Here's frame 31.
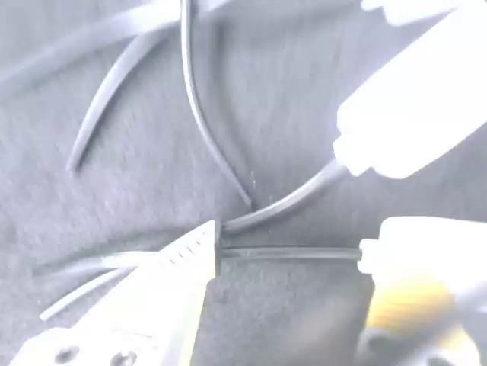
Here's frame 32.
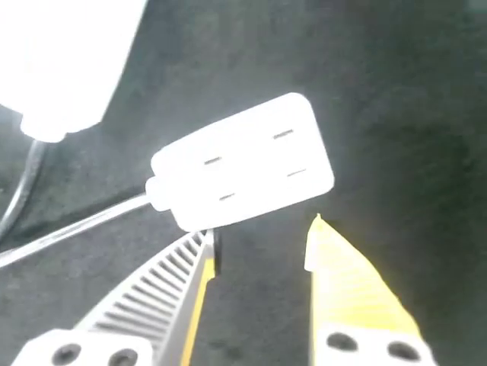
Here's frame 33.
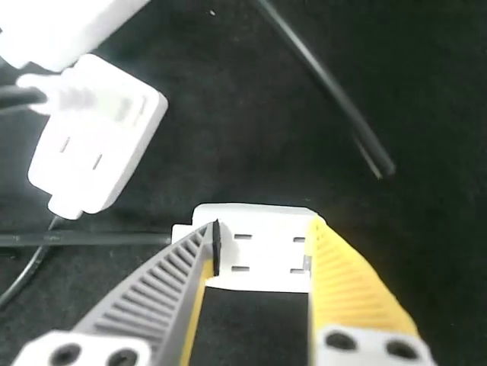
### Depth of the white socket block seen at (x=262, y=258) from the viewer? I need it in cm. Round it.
About 13 cm.

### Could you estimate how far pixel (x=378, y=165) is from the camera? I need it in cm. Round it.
About 14 cm.

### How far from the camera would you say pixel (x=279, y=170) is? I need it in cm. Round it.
About 14 cm.

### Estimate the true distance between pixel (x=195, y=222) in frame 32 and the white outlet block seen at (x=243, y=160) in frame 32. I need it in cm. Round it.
About 3 cm.

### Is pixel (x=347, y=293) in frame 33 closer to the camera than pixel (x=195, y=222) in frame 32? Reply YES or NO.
YES.

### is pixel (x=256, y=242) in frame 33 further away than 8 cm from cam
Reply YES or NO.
YES.

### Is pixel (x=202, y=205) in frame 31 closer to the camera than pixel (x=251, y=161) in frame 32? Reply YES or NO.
NO.

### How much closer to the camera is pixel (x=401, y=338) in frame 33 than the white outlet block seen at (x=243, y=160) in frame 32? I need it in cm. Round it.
3 cm.

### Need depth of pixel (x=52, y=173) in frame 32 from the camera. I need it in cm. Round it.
About 12 cm.

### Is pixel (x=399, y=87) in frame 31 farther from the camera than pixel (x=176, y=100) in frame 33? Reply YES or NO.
NO.

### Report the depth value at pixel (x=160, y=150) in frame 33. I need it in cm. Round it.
About 13 cm.

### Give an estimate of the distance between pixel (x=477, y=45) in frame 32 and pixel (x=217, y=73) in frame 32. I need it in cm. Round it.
About 8 cm.

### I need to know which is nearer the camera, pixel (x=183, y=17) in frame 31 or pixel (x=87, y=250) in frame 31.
Pixel (x=183, y=17) in frame 31.

